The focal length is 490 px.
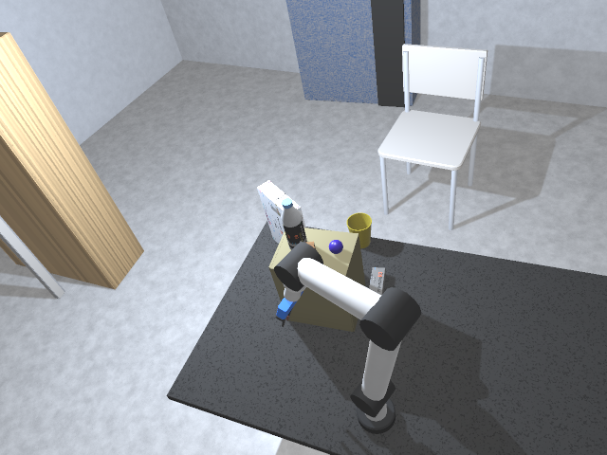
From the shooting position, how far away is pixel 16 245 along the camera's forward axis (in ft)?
8.37

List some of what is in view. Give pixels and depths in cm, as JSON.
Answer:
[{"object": "cup", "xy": [359, 224], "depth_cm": 183.9}, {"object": "bottle", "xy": [292, 224], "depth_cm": 140.8}]

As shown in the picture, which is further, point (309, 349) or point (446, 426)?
point (309, 349)

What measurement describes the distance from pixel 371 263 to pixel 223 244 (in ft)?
4.51

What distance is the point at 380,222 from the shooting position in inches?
112.07

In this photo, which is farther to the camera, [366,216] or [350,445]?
[366,216]

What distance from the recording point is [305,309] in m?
1.58

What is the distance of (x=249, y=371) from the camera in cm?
156.3

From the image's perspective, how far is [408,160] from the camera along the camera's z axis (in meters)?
2.50

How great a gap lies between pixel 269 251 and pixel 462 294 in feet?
2.38

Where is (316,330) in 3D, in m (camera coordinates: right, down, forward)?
(0.042, 0.341, 1.625)

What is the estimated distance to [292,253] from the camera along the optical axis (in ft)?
3.86

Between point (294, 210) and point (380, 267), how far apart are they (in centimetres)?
47.0

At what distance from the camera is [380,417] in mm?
1338

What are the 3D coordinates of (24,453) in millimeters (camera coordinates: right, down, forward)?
(-1273, 1031, 2234)

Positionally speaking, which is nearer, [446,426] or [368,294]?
[368,294]

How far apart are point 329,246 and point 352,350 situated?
14.03 inches

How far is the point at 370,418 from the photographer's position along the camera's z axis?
1348 mm
